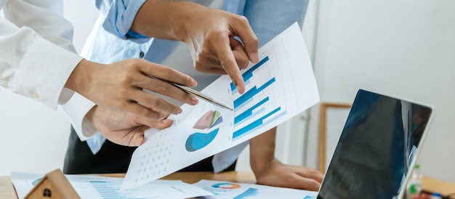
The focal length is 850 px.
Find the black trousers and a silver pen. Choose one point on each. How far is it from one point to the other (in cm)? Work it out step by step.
Black trousers: at (111, 158), depth ≈ 152.8 cm
Silver pen: at (197, 94), depth ≈ 111.3 cm
Gap across the image ≈ 20.4 cm
Depth gap = 152.8 - 111.3 = 41.5 cm
Distance = √(gap across the image² + depth gap²) = √(20.4² + 41.5²) = 46.2 cm
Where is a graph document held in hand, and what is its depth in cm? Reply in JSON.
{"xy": [238, 125], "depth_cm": 112.3}
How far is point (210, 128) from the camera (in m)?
1.162
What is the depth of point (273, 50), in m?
1.159
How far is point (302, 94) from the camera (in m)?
1.084
